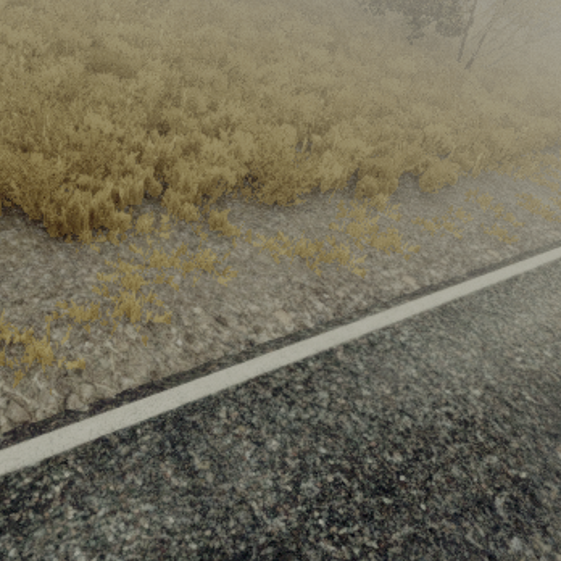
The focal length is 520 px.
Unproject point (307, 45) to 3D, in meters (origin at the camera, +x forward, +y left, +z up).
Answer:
(12.91, -0.61, 5.92)

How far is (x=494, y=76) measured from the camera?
16.2 meters

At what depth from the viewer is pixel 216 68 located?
9.74m

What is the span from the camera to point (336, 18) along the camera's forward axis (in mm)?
17048

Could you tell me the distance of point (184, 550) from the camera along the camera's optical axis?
292 cm

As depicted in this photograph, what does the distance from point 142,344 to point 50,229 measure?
156 centimetres

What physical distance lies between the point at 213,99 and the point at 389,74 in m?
7.25

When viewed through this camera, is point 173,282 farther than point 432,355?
No

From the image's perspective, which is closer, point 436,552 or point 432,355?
point 436,552

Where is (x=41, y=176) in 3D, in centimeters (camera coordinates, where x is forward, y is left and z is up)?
(453, 226, 98)

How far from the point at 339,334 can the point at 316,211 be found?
247 cm

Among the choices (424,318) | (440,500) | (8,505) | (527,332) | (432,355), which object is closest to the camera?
(8,505)

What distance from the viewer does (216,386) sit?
394 centimetres

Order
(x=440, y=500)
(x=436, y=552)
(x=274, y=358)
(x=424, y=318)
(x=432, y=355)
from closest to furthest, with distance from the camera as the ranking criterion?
(x=436, y=552) → (x=440, y=500) → (x=274, y=358) → (x=432, y=355) → (x=424, y=318)

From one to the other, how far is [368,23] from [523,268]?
13732 mm

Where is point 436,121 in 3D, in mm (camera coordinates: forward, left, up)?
(11284, -3183, 3367)

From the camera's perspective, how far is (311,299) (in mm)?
5437

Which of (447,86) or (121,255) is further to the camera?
(447,86)

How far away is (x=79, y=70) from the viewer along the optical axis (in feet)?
21.8

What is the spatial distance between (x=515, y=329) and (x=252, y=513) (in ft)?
12.8

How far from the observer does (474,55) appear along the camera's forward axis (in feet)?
56.0

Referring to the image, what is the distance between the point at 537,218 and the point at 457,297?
4.15 meters

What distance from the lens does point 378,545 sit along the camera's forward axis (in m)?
3.39
